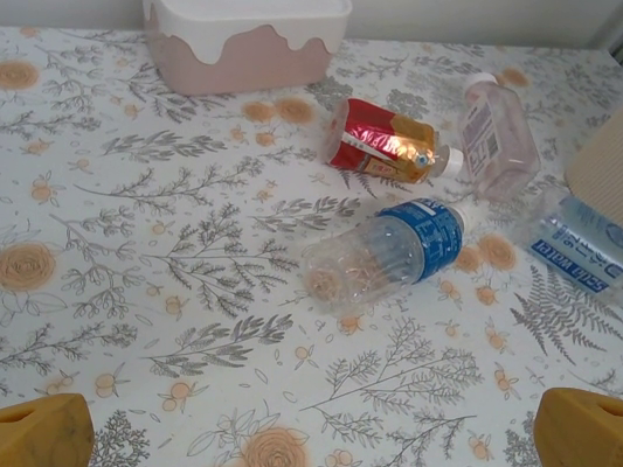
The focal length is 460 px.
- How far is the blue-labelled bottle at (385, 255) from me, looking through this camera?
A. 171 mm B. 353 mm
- B. 353 mm
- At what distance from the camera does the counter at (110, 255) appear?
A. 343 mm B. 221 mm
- A. 343 mm
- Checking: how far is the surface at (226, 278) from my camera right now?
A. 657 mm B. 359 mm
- B. 359 mm
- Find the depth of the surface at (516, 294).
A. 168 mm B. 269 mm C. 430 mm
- C. 430 mm
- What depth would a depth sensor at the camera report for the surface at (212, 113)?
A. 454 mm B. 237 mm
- A. 454 mm
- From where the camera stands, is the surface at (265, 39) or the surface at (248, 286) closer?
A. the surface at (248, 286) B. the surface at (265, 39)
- A. the surface at (248, 286)
